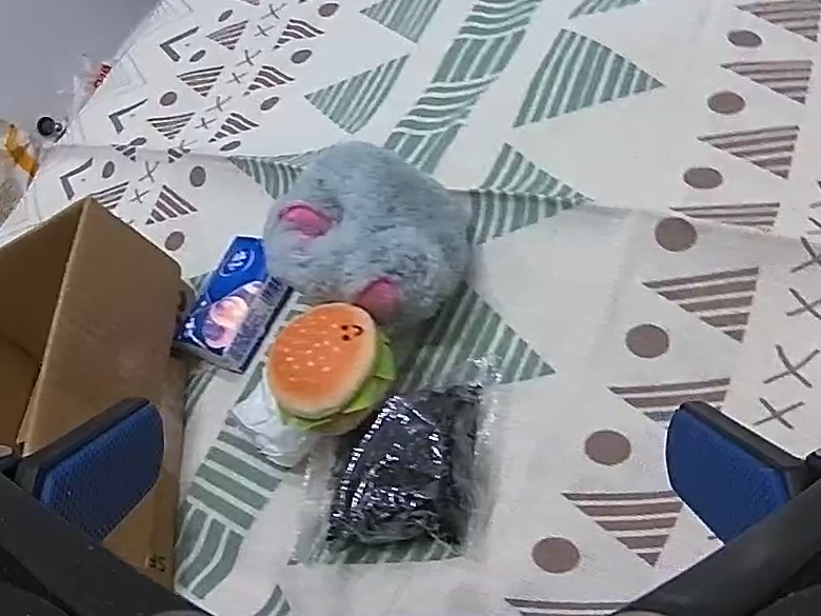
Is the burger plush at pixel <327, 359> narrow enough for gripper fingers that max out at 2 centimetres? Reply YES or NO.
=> NO
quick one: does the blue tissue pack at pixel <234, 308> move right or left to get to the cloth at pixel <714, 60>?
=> Right
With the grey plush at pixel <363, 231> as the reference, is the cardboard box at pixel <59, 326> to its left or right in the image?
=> Left
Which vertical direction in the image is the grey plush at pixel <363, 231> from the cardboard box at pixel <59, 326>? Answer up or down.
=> Up
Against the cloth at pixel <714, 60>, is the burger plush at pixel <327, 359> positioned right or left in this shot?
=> Left
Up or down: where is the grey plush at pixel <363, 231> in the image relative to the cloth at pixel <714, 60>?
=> Down
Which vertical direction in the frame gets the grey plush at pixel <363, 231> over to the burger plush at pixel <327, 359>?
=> Down
